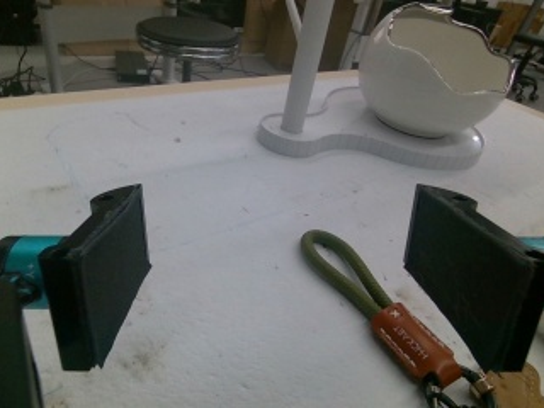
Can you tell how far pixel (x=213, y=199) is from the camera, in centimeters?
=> 24.9 cm
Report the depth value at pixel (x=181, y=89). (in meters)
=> 0.397 m
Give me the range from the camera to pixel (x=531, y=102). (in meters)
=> 2.998 m
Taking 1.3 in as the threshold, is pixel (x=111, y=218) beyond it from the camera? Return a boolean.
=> true
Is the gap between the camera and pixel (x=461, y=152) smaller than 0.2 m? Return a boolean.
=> false
